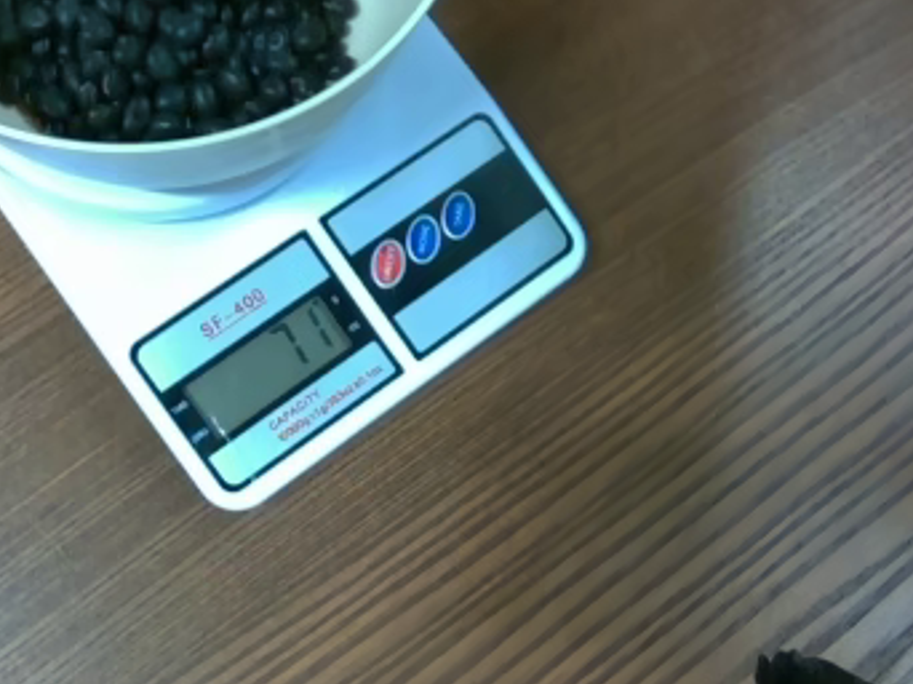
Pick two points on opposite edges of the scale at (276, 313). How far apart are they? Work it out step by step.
Real span: about 14.9 cm
Edge pixels: (86, 325), (461, 61)
Apparent span = sqrt((461 - 86)^2 + (325 - 61)^2) = 459 px
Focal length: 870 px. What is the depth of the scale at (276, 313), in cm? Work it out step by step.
Distance = focal length * real span / apparent span = 870 * 14.9 / 459 = 28.2 cm
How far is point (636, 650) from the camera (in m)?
0.287
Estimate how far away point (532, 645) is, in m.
0.284
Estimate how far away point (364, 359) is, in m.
0.276
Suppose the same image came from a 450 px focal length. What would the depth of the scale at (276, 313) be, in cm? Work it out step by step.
Distance = focal length * real span / apparent span = 450 * 14.9 / 459 = 14.6 cm
